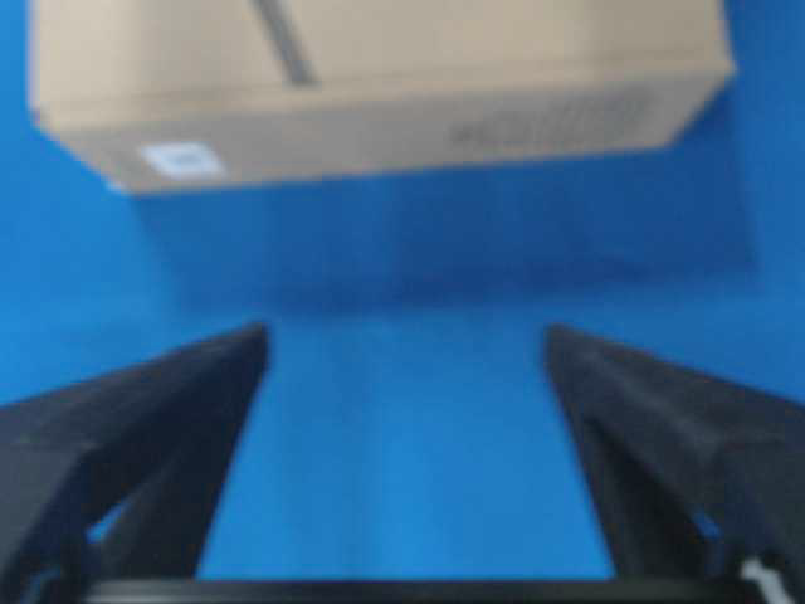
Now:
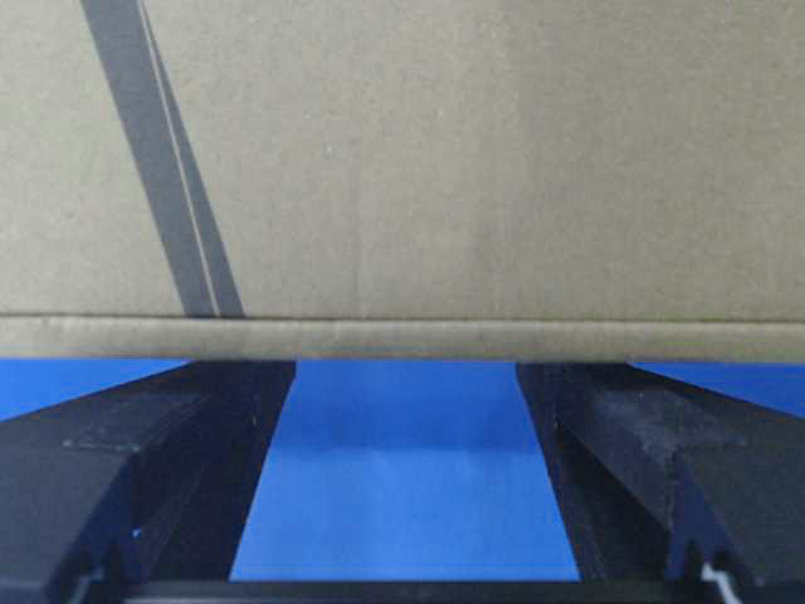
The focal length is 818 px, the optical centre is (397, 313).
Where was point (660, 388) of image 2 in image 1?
on the gripper
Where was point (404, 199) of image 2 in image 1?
out of view
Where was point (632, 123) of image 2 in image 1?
out of view
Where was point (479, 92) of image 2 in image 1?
out of view
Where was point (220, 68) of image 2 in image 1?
out of view
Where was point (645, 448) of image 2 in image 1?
on the gripper
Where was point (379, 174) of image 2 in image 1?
out of view
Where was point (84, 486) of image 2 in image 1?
on the gripper
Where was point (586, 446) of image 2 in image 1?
on the gripper
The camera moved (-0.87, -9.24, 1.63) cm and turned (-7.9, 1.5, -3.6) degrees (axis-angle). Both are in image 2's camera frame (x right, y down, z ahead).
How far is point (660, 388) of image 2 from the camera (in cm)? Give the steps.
In image 1: it moves with the camera, so can't triangulate
Depth by eye ~ 10.8 cm
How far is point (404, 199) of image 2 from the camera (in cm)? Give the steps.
In image 1: out of view, so can't triangulate
Depth by eye ~ 8.9 cm
